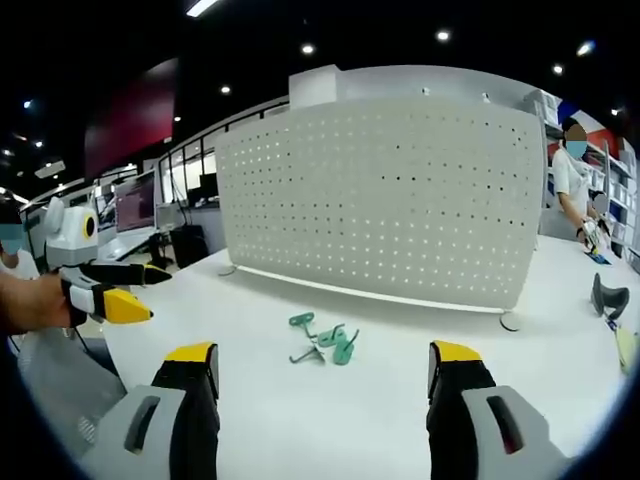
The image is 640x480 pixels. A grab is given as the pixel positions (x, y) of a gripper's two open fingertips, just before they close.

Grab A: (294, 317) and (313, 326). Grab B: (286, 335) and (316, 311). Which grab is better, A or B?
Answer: A

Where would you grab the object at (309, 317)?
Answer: [[279, 327], [324, 317]]

